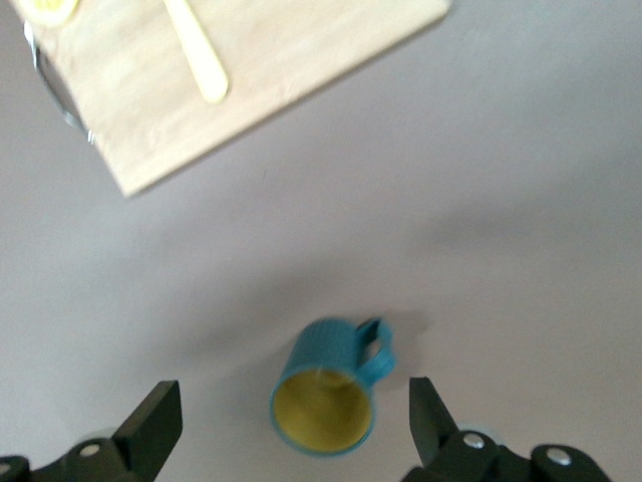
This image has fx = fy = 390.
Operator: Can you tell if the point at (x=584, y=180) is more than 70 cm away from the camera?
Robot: no
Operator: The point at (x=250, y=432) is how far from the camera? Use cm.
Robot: 41.2 cm
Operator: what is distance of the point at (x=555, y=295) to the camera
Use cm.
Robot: 35.4 cm
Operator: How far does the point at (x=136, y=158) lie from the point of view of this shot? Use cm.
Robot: 35.7 cm
